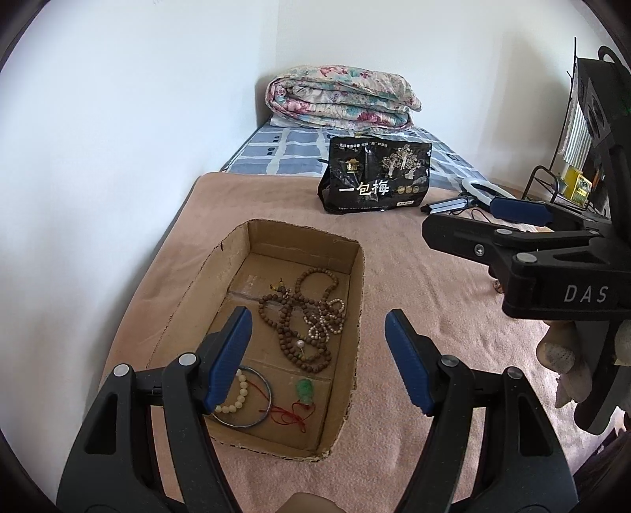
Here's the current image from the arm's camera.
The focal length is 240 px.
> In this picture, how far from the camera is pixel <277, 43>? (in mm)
1089 mm
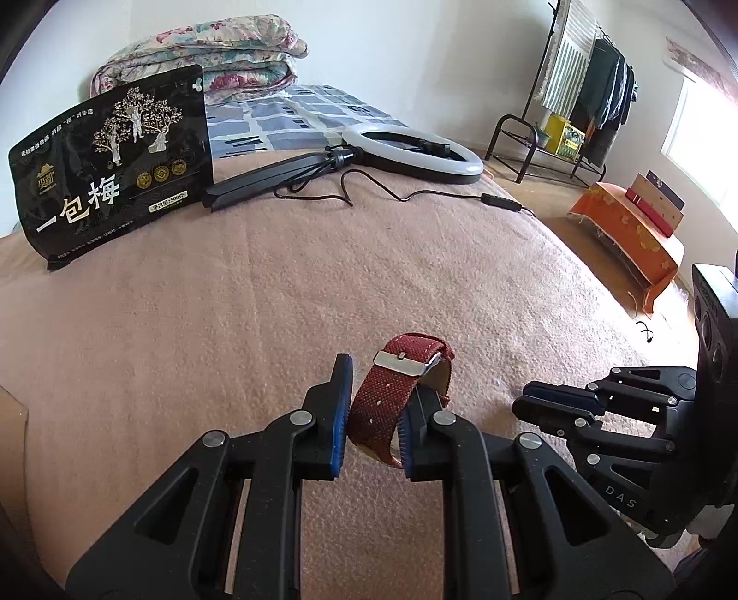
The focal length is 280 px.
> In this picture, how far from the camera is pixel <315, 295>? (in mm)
203 mm
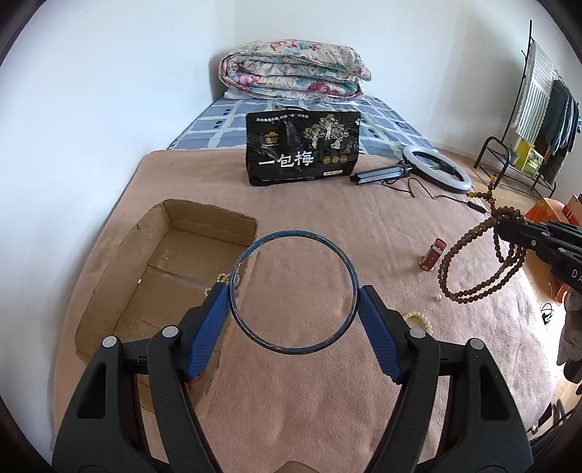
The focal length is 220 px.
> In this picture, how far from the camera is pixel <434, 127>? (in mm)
1489 mm
